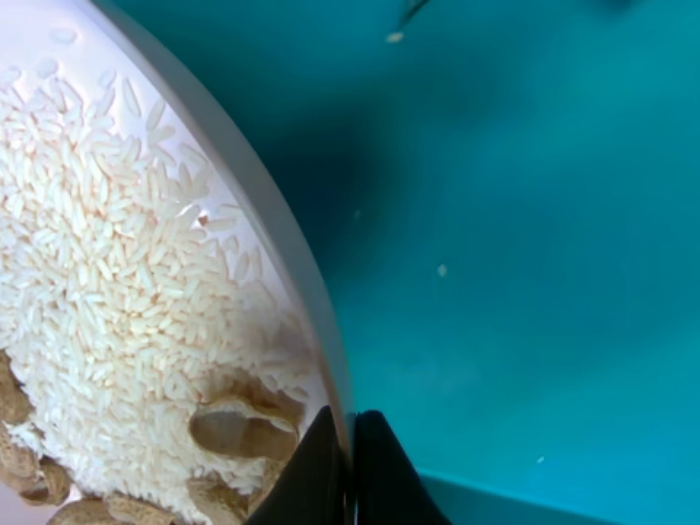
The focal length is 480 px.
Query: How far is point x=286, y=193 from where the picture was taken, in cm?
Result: Roughly 18.2cm from the viewpoint.
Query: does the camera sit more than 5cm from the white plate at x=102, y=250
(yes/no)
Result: yes
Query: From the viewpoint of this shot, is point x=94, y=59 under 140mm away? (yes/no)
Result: yes
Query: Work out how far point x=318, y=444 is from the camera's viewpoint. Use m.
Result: I'd estimate 0.076m.
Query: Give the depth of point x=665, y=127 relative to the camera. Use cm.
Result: Around 14.6cm.
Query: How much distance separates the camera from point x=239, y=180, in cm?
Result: It's about 8.6cm away.
